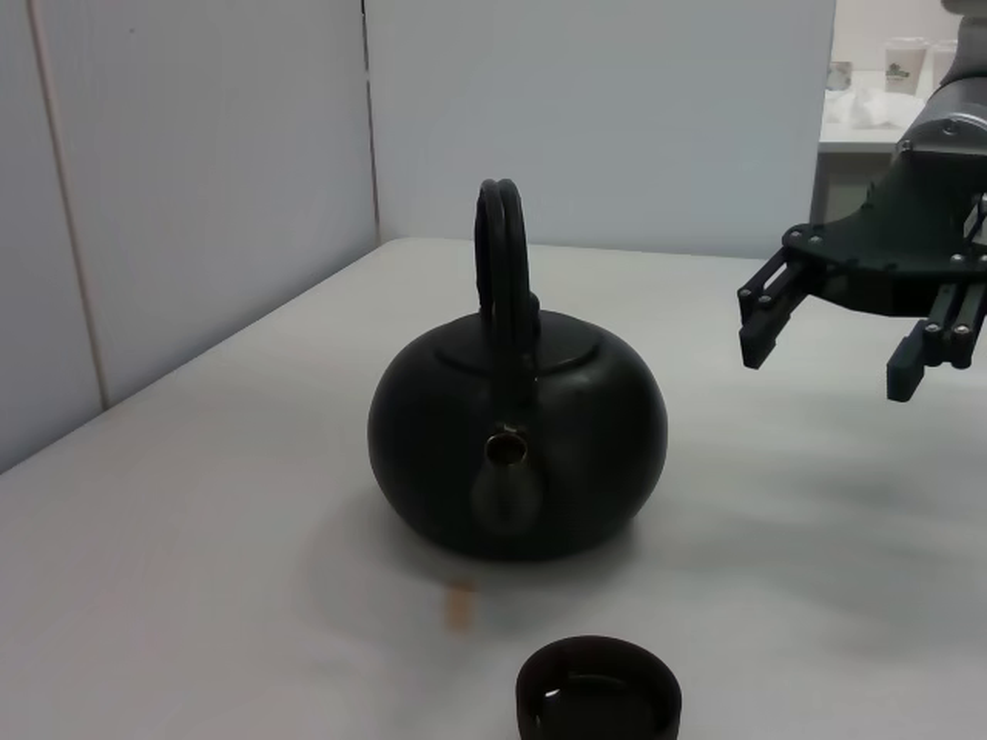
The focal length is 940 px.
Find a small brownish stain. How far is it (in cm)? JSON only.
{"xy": [457, 606], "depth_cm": 38.2}
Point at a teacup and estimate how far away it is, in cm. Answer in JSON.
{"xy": [599, 691], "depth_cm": 32.3}
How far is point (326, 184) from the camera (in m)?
0.812
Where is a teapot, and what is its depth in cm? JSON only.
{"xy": [520, 450], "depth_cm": 36.2}
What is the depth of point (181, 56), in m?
0.608
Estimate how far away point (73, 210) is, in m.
0.533
